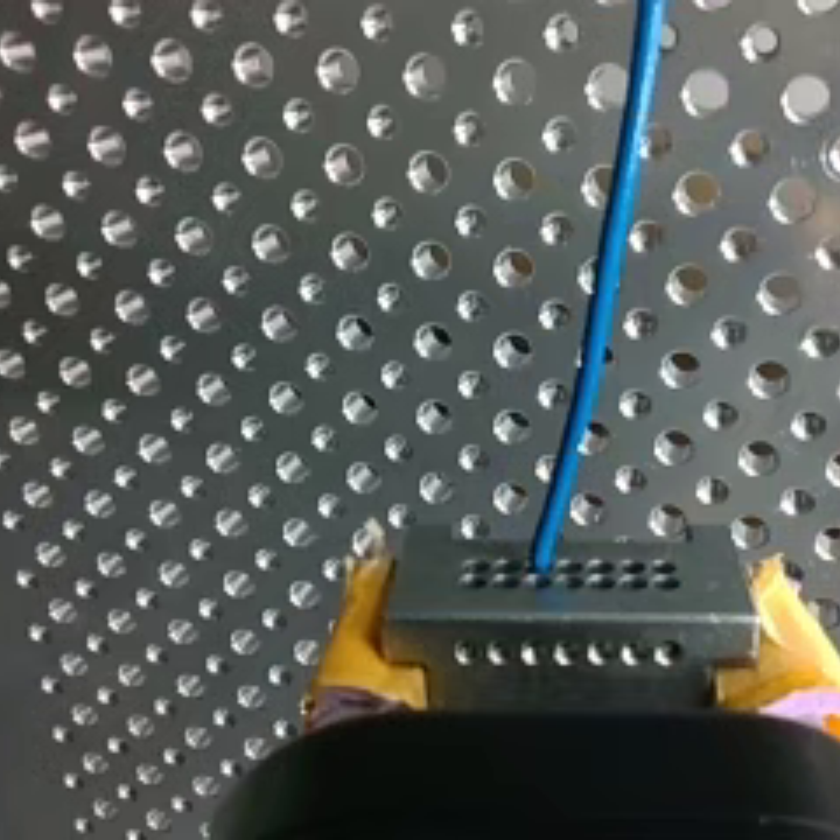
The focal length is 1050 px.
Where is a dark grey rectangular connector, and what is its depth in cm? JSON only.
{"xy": [603, 635], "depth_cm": 12.0}
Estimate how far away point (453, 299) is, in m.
0.248
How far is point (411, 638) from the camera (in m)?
0.120
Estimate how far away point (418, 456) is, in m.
0.269
